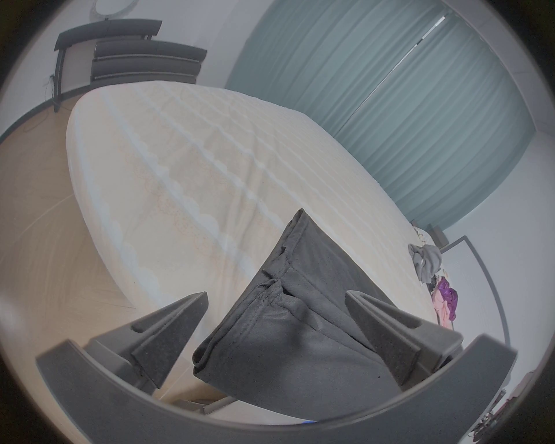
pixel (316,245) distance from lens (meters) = 0.21
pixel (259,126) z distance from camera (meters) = 0.37
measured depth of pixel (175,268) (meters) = 0.11
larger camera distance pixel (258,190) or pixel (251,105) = pixel (251,105)
